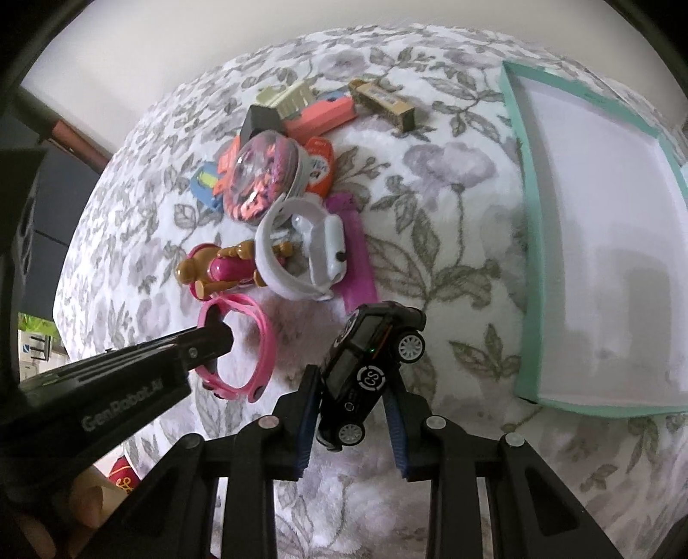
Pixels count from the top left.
[request] Distance of the spot at 256,189 from the lens? Roughly is fine. Write numbers in words.
[reply] fifteen centimetres
[request] Where along the depth axis is the black toy car at 366,370, counting from the camera? Roughly is fine. Write numbers in words.
[reply] ten centimetres
[request] How far back from the lens is the spot at 538,143? Roughly is fine. Write numbers in words.
[reply] fourteen centimetres
[request] Quick one: depth of the spot at 357,449? Roughly is fine. Write numbers in words.
[reply] thirteen centimetres
[request] How much distance separates the camera from the spot at 409,504? Roughly is fine. Write numbers in words.
[reply] twelve centimetres
